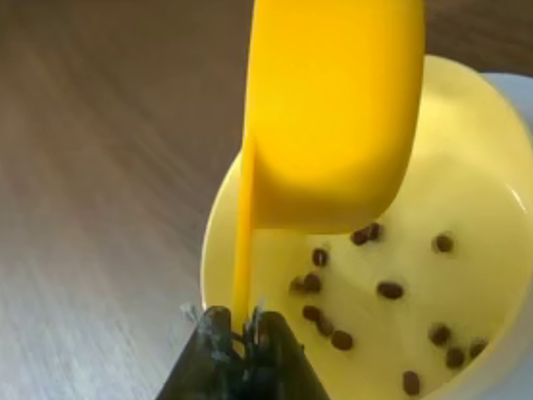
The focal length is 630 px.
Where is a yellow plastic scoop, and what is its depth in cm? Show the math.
Location: (337, 39)
Endpoints: (244, 116), (415, 130)
Span in pixels = √((415 - 244)² + (130 - 116)²) = 172 px
Real span ≈ 3.1 cm
Depth = focal length · real span / span in pixels = 630 · 3.1 / 172 = 11.4 cm
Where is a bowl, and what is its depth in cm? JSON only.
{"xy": [470, 199], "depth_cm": 21.7}
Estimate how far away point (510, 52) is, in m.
0.29
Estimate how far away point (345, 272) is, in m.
0.24
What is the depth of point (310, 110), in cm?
10.8
